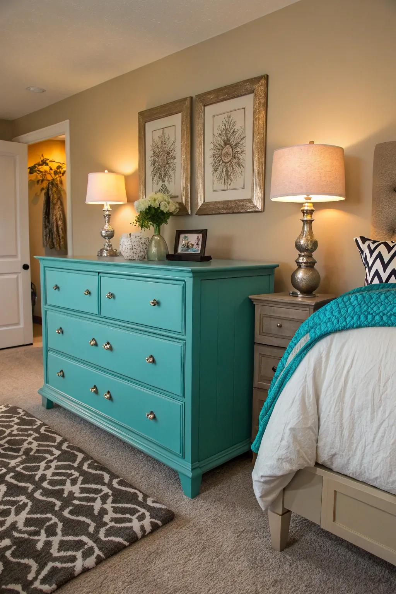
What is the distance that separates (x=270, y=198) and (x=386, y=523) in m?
1.53

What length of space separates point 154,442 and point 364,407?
3.73 feet

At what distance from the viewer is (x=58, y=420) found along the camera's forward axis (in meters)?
2.75

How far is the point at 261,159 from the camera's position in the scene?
2527 millimetres

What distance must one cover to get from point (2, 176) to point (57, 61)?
5.56 ft

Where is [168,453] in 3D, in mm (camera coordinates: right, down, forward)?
(-134, 714, 2033)

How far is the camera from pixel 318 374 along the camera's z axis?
140 cm

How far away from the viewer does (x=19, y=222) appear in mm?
4633

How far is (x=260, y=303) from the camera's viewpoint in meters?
2.12

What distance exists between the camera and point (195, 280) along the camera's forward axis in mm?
1856

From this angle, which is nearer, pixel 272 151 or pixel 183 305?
pixel 183 305

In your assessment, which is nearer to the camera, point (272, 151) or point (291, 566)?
point (291, 566)

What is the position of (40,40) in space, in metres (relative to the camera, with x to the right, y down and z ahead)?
(-1.01, -1.65, 2.86)

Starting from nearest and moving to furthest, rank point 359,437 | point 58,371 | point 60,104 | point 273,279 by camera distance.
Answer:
point 359,437
point 273,279
point 58,371
point 60,104

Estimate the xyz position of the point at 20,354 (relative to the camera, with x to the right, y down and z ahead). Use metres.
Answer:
(-1.71, 0.55, 4.28)

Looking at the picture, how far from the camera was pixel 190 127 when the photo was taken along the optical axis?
2914mm

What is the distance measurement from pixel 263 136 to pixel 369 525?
1.98 metres

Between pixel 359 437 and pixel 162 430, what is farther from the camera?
pixel 162 430

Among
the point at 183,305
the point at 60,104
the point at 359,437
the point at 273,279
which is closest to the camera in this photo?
the point at 359,437

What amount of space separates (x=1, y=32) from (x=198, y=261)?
75.8 inches

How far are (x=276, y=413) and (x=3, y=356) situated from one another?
3.40 meters

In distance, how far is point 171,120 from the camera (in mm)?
3029

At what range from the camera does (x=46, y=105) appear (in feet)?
14.0
